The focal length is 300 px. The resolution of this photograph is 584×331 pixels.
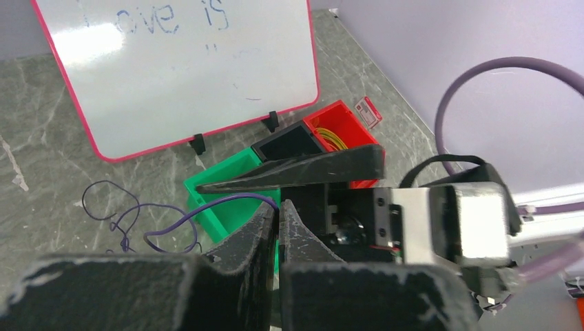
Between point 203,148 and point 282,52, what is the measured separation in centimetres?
23.2

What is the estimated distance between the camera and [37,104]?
17.62 inches

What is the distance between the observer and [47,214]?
1.285 ft

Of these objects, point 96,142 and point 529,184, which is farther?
point 529,184

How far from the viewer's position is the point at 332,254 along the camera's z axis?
8.1 centimetres

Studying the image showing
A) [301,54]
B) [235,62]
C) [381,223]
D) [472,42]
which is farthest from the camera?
[472,42]

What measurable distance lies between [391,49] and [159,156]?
711mm

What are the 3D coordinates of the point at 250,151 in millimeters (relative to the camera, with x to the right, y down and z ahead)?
(-64, -25, 467)

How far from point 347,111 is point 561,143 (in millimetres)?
506

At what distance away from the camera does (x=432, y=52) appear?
782 millimetres

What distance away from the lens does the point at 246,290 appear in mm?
50

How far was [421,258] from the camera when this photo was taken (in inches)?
7.01

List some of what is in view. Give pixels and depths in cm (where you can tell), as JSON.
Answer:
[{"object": "grey marbled tabletop", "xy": [41, 172], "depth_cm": 41.0}, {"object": "black bin", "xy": [286, 145], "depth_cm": 52.3}, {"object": "pink-framed whiteboard", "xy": [179, 62], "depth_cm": 45.9}, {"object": "green plastic bin", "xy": [224, 174]}, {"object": "thin purple cord", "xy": [184, 219]}, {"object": "red bin", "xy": [344, 114], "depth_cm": 60.5}]

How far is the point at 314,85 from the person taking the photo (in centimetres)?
61.0

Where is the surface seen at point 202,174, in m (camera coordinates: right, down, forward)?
(-0.124, 0.010, 0.417)

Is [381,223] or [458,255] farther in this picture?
[381,223]

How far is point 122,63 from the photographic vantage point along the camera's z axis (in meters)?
0.418

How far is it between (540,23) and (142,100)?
0.781 meters
